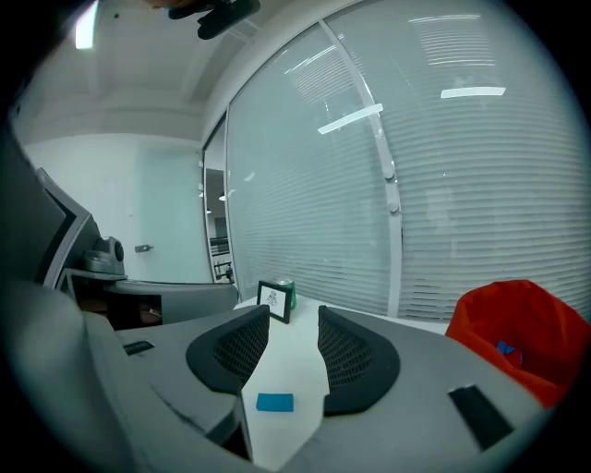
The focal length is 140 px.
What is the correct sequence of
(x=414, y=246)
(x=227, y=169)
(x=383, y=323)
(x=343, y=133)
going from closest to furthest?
(x=383, y=323) < (x=414, y=246) < (x=343, y=133) < (x=227, y=169)

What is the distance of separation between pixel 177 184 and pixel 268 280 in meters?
1.698

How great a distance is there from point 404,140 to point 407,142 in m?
0.012

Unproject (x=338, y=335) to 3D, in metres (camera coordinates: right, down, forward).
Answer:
(0.026, 0.061, 0.072)

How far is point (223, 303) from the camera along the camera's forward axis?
0.326 ft

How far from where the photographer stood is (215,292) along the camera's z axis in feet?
0.311

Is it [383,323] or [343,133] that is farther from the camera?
[343,133]

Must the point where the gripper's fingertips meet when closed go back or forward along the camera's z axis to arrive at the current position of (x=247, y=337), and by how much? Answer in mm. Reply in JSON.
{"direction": "back", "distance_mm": 31}

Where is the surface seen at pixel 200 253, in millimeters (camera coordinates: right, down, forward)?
(-1245, 231, 1614)

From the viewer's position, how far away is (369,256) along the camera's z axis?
407 mm

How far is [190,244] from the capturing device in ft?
4.986

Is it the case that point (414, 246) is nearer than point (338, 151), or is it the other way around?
point (414, 246)

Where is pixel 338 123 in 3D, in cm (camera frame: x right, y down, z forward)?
(15.4, -40.8, 41.2)

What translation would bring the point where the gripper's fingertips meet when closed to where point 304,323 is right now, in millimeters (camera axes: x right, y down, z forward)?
(31, 201, 257)

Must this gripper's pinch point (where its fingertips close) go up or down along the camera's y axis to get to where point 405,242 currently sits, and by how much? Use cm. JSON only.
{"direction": "up", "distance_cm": 3.5}

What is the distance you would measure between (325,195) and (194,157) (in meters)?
2.013

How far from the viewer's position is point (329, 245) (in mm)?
498

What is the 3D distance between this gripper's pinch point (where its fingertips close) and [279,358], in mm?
258

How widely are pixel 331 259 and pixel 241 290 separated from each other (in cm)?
84.3

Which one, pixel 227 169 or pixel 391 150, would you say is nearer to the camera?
pixel 391 150

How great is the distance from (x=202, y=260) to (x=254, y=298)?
152.5 cm

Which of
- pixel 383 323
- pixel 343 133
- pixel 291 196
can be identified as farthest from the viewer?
pixel 291 196

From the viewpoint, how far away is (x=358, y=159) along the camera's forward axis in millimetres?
392

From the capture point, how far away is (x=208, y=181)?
1911 millimetres

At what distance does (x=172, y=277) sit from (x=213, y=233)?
100.7 cm

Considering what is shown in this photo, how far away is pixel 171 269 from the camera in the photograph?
4.275 feet

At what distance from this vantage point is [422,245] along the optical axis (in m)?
0.302
